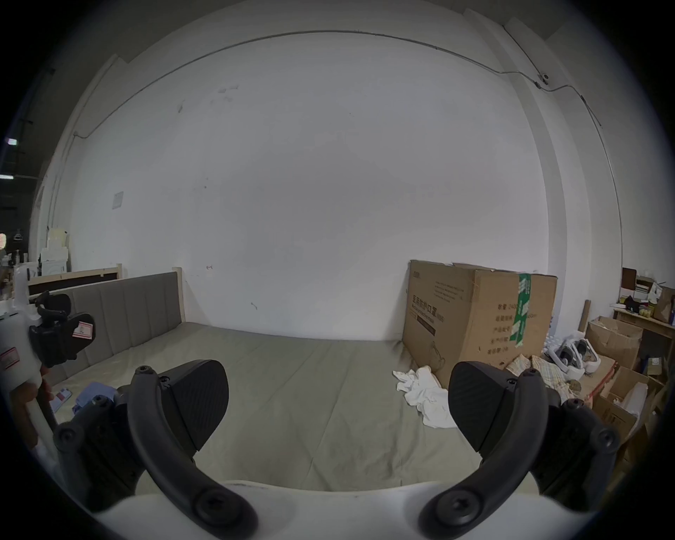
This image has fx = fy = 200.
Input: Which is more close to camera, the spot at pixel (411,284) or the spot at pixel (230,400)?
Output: spot at pixel (230,400)
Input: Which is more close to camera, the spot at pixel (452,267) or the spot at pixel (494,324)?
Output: spot at pixel (494,324)
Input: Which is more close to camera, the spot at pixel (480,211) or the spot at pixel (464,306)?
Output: spot at pixel (464,306)
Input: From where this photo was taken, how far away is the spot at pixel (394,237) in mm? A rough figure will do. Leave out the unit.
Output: 1116
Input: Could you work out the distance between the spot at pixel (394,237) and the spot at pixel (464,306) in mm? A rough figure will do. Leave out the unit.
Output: 639
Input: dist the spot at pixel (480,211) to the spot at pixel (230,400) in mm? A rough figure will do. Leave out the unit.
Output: 1664
